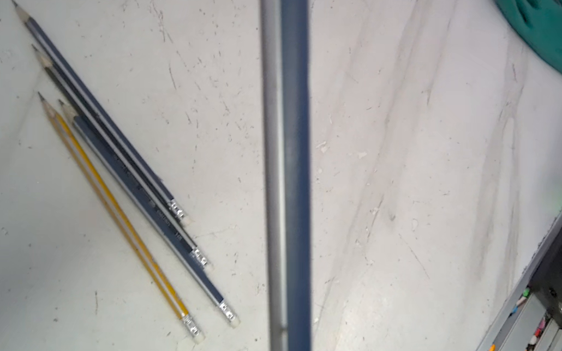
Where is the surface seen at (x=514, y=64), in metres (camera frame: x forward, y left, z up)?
(0.411, -0.268, 0.119)

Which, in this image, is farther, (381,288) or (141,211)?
(381,288)

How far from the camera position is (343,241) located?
29.6cm

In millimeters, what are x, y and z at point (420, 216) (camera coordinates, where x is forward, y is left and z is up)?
(323, -126, -34)

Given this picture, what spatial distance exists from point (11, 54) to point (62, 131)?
61 mm

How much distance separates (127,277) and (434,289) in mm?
243

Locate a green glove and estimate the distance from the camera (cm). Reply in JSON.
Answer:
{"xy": [542, 14], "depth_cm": 42.2}

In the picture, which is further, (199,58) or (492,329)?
(492,329)

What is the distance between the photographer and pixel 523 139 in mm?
386

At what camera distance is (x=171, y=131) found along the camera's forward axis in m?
0.276

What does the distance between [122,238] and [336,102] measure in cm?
19.9

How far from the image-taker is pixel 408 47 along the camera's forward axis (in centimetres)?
36.8

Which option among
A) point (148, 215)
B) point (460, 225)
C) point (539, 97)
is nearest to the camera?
point (148, 215)

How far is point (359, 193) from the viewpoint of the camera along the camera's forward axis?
310mm

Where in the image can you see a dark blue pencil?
(285, 116)

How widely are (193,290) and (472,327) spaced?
239mm

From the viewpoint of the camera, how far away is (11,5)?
0.265 metres

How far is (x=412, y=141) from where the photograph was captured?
34.1 cm

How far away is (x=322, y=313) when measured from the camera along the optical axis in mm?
276
